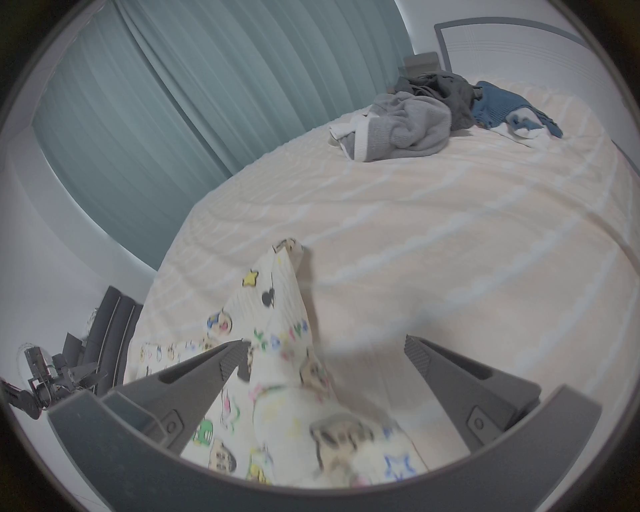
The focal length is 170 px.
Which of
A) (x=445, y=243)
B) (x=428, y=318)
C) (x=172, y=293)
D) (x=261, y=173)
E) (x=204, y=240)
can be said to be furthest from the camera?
(x=261, y=173)

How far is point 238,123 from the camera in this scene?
904 mm

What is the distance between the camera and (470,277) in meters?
0.125

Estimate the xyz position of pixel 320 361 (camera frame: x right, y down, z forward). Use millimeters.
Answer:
(0, 95, 142)

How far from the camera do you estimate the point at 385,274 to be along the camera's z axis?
16.7cm

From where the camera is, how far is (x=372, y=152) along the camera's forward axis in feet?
0.933

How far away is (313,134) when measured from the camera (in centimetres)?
70.2

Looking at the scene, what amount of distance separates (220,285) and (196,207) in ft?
3.037

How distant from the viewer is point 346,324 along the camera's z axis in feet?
0.506

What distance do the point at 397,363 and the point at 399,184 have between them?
23.0cm

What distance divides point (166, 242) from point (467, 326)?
84.78 inches

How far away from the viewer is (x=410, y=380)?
10.4 centimetres

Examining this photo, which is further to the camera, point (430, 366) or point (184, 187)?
point (184, 187)

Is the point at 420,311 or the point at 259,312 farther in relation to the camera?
the point at 259,312

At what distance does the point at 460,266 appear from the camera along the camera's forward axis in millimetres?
134

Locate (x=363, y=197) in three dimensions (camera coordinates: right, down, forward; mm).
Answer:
(66, -88, 248)

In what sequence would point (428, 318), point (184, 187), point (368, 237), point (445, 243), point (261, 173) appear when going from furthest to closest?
point (184, 187) → point (261, 173) → point (368, 237) → point (445, 243) → point (428, 318)

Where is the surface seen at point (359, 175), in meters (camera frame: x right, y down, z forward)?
(0.069, -0.141, 0.281)

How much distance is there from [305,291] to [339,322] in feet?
0.185

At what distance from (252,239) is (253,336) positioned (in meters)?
0.198

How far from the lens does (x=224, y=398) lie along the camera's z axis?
14.4cm

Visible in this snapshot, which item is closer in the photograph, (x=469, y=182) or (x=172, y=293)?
(x=469, y=182)

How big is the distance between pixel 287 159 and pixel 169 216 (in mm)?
1425
